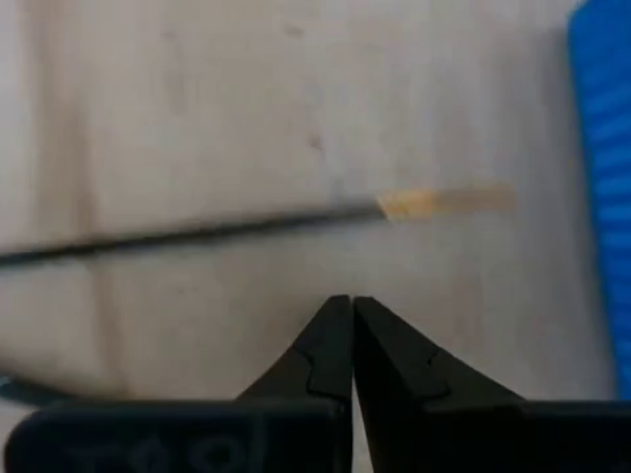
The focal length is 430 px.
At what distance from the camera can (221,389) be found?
10.4 cm

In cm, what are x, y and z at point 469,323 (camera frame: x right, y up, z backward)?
(4.1, -2.3, -11.4)

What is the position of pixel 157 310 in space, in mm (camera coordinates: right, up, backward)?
(-38, -18, -102)

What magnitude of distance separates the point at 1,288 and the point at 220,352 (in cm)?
5.3

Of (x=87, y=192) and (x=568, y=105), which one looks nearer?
(x=87, y=192)

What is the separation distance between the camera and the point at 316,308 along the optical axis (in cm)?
10.8

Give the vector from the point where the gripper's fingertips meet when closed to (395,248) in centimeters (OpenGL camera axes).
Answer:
(1.3, 1.6, -0.3)

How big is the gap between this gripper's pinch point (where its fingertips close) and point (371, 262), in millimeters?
14

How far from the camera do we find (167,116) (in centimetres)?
10.3

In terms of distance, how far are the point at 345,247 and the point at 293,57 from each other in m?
0.050

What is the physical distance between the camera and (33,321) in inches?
3.84

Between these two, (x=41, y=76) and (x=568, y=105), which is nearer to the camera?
(x=41, y=76)

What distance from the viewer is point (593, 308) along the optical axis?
120mm

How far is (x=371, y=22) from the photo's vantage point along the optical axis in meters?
0.112

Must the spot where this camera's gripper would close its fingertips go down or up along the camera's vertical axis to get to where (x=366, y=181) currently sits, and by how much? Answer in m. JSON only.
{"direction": "up", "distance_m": 0.033}

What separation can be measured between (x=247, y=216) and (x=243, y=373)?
0.129 ft

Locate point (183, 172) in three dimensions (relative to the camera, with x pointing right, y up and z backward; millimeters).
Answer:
(-32, 16, -104)

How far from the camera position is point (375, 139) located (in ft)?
0.366

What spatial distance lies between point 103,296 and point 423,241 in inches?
3.21

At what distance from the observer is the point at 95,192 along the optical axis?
0.100m

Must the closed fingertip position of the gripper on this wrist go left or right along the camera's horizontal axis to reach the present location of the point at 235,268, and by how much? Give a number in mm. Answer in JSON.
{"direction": "left", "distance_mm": 28}

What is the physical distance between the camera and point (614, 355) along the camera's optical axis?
0.119 meters

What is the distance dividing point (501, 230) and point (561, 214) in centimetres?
1.9

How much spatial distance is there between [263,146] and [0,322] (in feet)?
0.245
